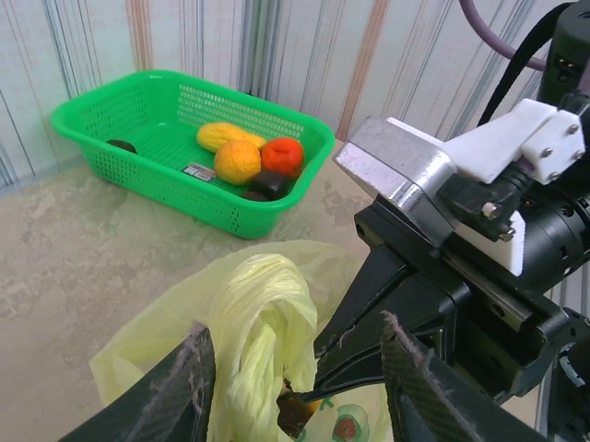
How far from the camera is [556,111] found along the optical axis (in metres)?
0.105

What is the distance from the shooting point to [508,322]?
0.143 meters

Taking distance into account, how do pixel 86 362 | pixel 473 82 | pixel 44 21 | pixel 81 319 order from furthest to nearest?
pixel 473 82, pixel 44 21, pixel 81 319, pixel 86 362

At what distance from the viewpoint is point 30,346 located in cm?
35.7

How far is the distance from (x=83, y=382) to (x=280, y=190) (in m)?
0.331

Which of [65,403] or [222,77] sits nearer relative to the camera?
[65,403]

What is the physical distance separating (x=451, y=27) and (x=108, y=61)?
58.0 centimetres

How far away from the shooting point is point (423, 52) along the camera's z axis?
2.164 ft

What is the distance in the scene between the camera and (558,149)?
0.106m

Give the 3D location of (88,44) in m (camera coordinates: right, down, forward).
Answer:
(-0.308, -0.264, 0.539)

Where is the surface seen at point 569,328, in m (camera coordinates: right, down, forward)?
(0.101, 0.040, 0.129)

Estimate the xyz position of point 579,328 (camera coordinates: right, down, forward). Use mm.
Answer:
(107, 41, 132)

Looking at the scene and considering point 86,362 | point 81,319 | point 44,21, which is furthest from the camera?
point 44,21

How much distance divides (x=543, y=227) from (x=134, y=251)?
442 mm

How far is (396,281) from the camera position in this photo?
0.163m

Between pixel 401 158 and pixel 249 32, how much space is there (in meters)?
0.799

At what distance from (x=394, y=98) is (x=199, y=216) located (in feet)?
1.549

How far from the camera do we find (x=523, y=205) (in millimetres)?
176

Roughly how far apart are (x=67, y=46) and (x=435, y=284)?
0.601 meters

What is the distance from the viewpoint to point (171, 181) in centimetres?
46.2

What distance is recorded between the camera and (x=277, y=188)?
526 mm

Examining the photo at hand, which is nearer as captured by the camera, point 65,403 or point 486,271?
point 486,271

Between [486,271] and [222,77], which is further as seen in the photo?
[222,77]
